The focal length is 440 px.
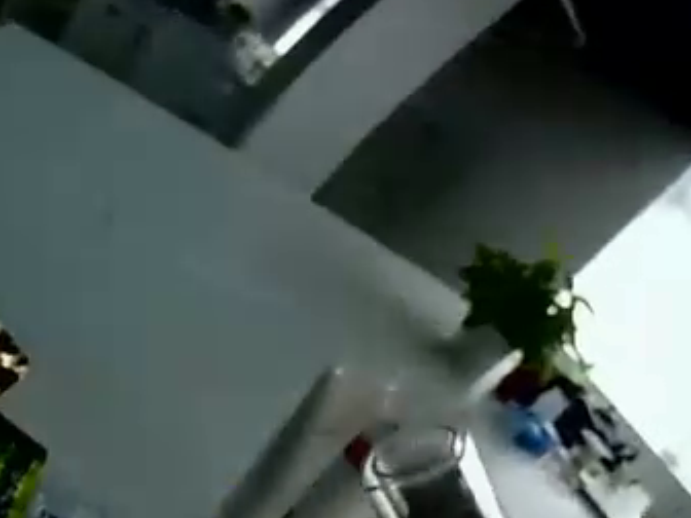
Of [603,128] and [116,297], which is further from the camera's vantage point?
[603,128]

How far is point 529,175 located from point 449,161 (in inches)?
23.72

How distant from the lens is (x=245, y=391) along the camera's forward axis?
43.5 centimetres

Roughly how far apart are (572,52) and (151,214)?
320.4 centimetres

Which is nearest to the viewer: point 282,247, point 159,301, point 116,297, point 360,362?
point 116,297

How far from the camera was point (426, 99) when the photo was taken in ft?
10.779

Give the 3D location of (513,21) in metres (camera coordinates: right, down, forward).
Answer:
(1.183, -2.024, 3.045)

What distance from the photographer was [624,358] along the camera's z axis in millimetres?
1890

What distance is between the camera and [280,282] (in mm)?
703

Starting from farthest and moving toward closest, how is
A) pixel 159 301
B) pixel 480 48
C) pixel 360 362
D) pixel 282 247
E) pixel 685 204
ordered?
pixel 480 48 → pixel 685 204 → pixel 282 247 → pixel 360 362 → pixel 159 301

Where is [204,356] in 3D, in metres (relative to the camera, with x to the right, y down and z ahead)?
(-0.153, 0.093, 0.437)

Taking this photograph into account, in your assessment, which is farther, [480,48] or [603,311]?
[480,48]

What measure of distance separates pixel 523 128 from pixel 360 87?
1132 millimetres

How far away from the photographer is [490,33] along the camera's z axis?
314.0 cm

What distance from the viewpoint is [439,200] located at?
2957mm

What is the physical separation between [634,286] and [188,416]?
2.353 meters

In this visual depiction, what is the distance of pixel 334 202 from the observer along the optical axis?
350.7cm

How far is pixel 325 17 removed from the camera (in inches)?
100.71

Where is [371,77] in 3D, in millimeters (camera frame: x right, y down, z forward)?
(94, -1174, 2662)

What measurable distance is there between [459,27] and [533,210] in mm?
1359

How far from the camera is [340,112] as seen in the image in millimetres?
2769

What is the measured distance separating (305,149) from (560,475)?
2.503 meters

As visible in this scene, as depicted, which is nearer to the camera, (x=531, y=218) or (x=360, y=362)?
(x=360, y=362)
